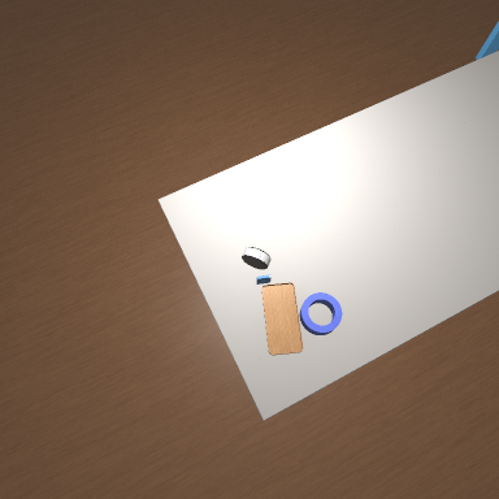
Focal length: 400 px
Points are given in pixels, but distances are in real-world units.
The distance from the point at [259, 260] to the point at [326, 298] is 22.3 centimeters.
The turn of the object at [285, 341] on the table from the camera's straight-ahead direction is 3 degrees.
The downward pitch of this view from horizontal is 68 degrees.
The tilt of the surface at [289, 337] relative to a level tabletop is 0 degrees.
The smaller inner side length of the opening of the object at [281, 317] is 9.5 centimeters.
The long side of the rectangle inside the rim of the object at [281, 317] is 20.3 centimeters.
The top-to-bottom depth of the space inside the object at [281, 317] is 1.4 centimeters.
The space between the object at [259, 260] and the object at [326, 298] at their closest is 14.7 centimeters.
